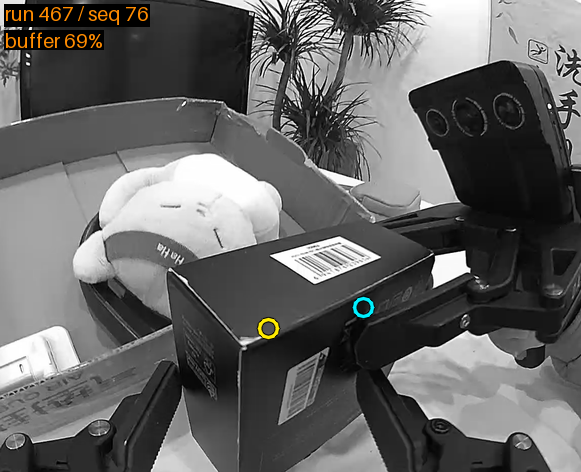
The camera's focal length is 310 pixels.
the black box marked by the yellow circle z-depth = 2.6 in.
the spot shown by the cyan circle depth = 3.4 in.
